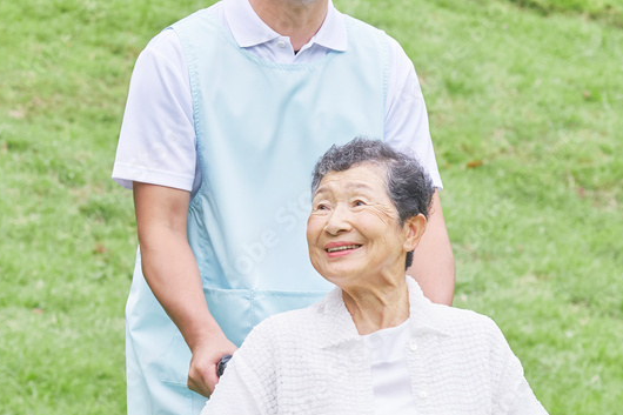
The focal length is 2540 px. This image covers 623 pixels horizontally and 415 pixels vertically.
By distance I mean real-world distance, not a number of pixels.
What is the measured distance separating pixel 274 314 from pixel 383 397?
563mm

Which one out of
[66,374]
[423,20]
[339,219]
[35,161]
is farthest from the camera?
[423,20]

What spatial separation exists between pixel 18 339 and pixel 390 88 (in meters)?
5.71

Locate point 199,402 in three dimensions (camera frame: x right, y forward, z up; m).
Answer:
(-0.26, 5.88, -0.45)

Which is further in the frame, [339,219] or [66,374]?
[66,374]

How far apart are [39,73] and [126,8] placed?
1257 millimetres

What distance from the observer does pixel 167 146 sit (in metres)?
5.59

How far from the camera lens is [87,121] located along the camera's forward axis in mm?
15158

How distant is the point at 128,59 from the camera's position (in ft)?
52.8

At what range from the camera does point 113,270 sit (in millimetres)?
13038

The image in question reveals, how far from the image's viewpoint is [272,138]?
5792 mm

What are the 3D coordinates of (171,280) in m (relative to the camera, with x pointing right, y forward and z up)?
(-0.30, 5.49, -0.16)

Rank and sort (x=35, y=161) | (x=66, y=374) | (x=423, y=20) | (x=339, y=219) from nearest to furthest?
(x=339, y=219) < (x=66, y=374) < (x=35, y=161) < (x=423, y=20)

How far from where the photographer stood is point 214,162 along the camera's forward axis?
5697 mm

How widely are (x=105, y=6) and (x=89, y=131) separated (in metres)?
1.83

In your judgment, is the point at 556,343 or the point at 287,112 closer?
the point at 287,112

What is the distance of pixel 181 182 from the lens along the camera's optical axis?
5.62 metres

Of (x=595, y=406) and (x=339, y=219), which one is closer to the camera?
(x=339, y=219)

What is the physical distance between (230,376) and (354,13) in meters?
12.4

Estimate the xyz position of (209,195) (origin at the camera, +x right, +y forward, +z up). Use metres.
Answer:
(-0.23, 5.79, 0.03)

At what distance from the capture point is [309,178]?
5.86m

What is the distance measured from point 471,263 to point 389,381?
8799mm

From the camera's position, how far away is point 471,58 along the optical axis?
57.0ft
